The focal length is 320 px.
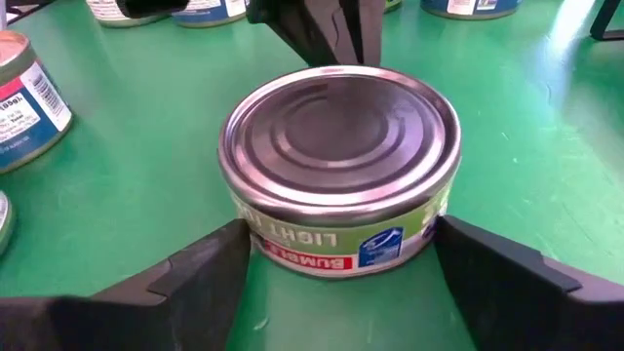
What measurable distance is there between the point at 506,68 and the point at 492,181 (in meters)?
0.094

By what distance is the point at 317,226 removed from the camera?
3.35 inches

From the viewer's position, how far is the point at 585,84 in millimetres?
162

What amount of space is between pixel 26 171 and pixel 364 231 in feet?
0.562

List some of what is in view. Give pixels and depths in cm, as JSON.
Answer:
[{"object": "Bumble Bee tuna tin", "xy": [341, 166], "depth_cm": 9.4}]

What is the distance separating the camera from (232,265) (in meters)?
0.088

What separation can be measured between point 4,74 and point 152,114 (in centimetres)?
6.3

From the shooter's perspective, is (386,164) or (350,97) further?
(350,97)

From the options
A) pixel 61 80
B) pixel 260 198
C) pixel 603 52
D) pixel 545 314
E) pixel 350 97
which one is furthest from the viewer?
pixel 61 80

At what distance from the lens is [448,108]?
105 millimetres

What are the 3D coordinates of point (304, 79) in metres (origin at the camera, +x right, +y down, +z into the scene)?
(-0.005, -0.038, 0.123)

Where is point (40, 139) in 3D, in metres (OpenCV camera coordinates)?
(-0.143, -0.019, 0.162)

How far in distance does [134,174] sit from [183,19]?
18.9cm

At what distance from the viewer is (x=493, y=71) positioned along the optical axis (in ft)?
0.584

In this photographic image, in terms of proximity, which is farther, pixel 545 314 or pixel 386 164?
pixel 386 164

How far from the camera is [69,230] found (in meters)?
0.124

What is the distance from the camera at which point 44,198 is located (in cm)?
13.9

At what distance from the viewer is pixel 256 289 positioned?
104 millimetres
